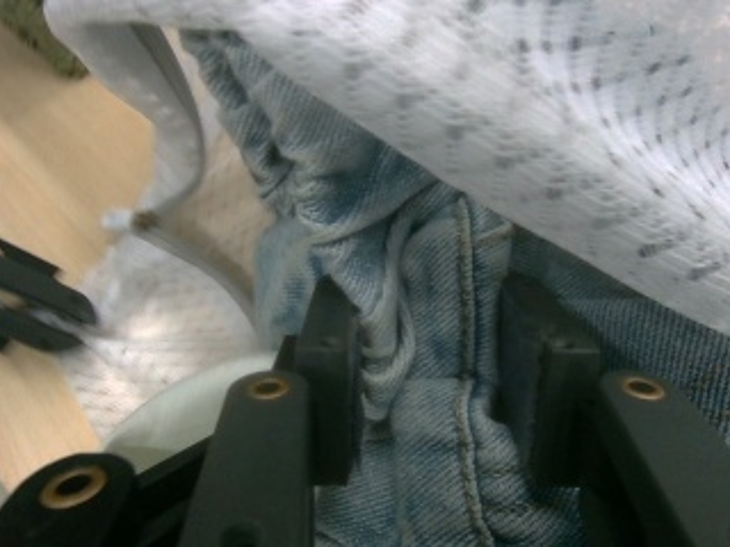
<question>In three-dimensional space, how far apart are the point at x=459, y=507 and the point at x=386, y=343? Reply in plain English.</question>
<answer>Close to 28 millimeters.</answer>
<question>Find the distance between the jeans at x=432, y=343 and the camera. Reply in plain English.</question>
<answer>Depth: 88 millimeters.</answer>
<question>I'd like the distance from the camera to the point at x=386, y=343. Reply in plain English.</question>
<answer>Estimated at 86 millimeters.</answer>
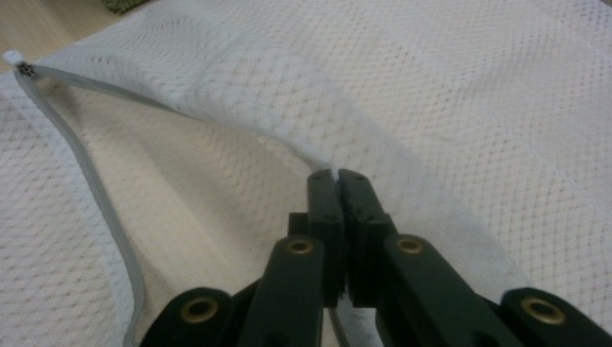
<question>In three-dimensional space, how far apart are the zipper at x=84, y=168 and the point at x=264, y=249? Reply in plain English.</question>
<answer>Close to 117 millimeters.</answer>
<question>Find the distance between the zipper at x=84, y=168 and the camera. Reply in plain English.</question>
<answer>Depth: 182 millimeters.</answer>
<question>I'd like the distance from the camera to the point at x=283, y=217. Reply in plain English.</question>
<answer>Estimated at 168 millimeters.</answer>
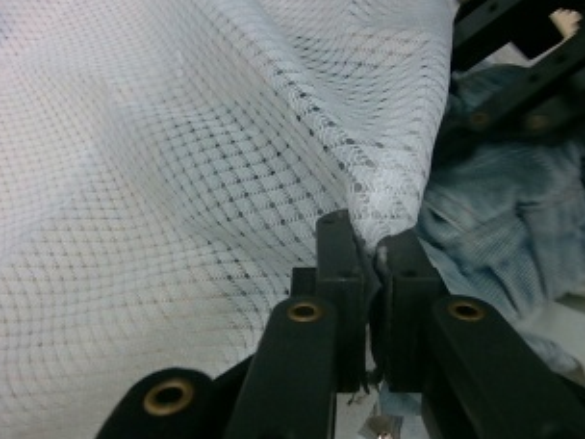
<question>In three-dimensional space, how far apart are the point at x=112, y=334 and the point at x=289, y=334? Reply in plain English.</question>
<answer>Close to 178 millimeters.</answer>
<question>Find the distance between the point at x=201, y=343 and the camera. Reply in plain English.</question>
<answer>Depth: 205 millimeters.</answer>
<question>I'd like the distance from the camera to the point at x=289, y=334. Reply in plain English.</question>
<answer>Estimated at 65 millimeters.</answer>
